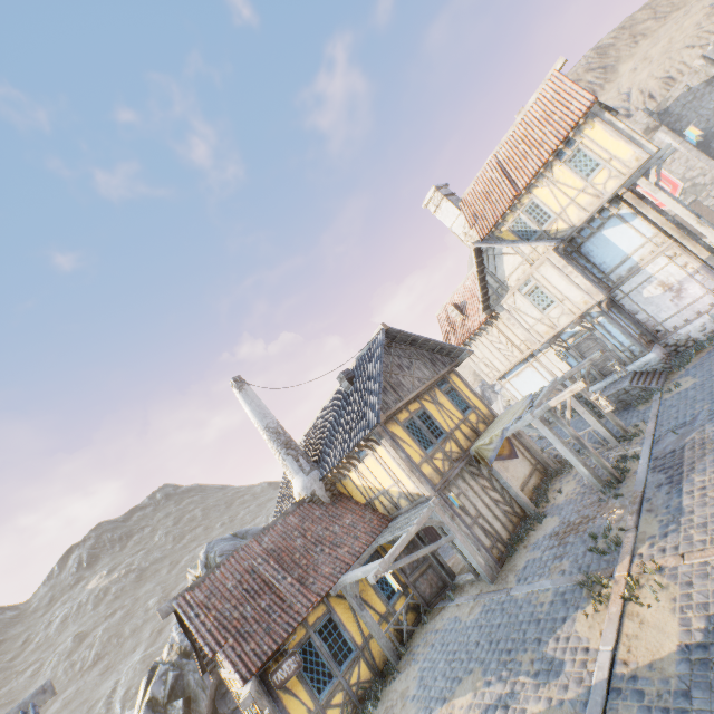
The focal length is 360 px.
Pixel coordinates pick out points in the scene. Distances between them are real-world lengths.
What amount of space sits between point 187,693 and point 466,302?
24131 mm

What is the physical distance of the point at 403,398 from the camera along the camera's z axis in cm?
1348

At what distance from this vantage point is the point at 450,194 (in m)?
21.3

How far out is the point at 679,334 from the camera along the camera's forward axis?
15.0 meters

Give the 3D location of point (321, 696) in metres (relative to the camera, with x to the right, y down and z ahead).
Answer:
(-0.98, 9.49, 9.98)

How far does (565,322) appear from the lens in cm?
1706

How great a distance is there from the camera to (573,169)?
49.8 ft

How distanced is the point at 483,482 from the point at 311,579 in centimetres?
685

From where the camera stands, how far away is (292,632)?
10.2m

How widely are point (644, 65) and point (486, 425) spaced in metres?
98.0

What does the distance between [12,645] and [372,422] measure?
99.2 m

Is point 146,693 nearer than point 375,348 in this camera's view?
No

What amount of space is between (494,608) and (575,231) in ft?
49.9

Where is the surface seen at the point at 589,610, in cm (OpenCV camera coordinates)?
(478, 522, 734)

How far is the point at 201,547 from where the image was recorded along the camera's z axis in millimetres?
77938

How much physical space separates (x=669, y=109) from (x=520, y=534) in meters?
52.1

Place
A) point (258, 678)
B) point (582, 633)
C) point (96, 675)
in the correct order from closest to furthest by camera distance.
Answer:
point (582, 633) < point (258, 678) < point (96, 675)

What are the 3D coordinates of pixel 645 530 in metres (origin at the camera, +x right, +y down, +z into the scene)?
(6.57, 3.95, 8.13)

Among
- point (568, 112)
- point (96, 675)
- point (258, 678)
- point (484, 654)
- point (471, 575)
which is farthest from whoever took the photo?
point (96, 675)

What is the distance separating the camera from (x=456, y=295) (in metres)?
23.9

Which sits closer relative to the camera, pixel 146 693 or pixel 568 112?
pixel 568 112

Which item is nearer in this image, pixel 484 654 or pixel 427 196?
pixel 484 654

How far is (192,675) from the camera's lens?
1571cm
